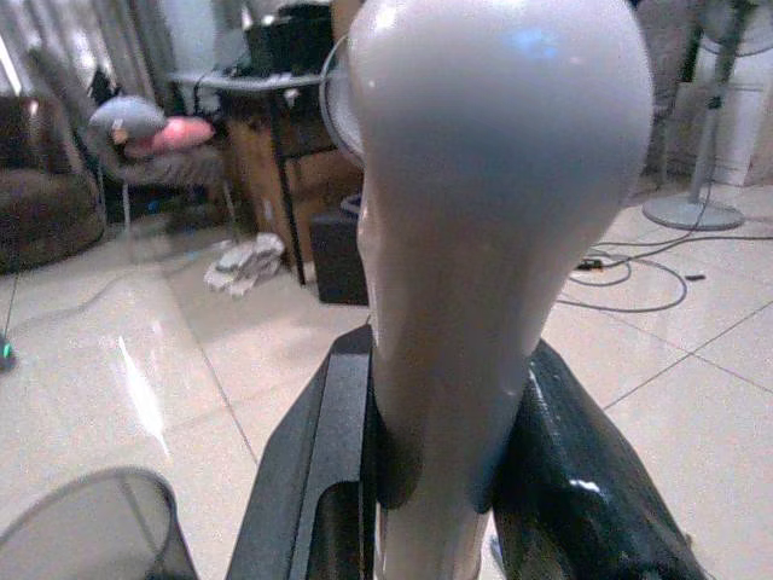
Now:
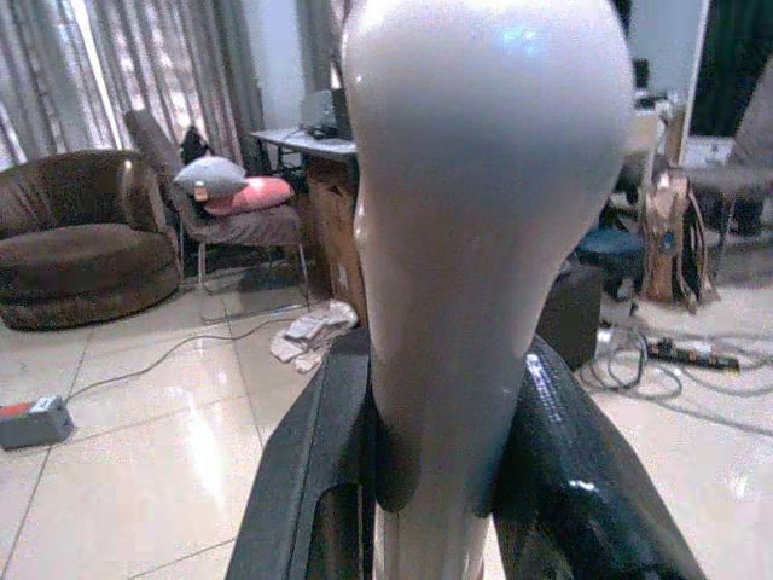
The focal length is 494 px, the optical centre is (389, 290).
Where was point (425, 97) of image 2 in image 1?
moved
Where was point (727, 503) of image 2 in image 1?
[581, 359]
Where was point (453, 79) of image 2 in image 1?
moved
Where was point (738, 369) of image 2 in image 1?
[601, 267]
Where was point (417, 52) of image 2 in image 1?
moved
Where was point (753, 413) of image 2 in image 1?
[608, 298]
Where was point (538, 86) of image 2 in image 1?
moved
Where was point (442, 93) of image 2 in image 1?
moved
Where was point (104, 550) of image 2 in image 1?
[70, 446]
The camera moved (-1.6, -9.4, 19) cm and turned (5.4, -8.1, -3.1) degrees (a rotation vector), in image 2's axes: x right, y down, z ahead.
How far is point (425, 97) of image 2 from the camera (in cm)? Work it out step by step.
Match in image 1: it moved, so can't triangulate
Depth by eye ≈ 5.7 cm
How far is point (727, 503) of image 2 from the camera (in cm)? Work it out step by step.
Match in image 1: (581, 359)
Lens distortion: small
Corrected for the turn = (581, 359) rotated by (-5.4, 8.1, 3.1) degrees = (666, 427)
Parallax in y = 427 - 503 = -76 px
Pixels from centre = 427 - 290 = 137 px
Depth = (focal length · move down - pixels from centre · move ahead) / parallax = (494 · (-9.4) - 137 · 19) / (-76) = (-4643.6 - 2603) / (-76) = -7246.6 / (-76) = 95.4 cm
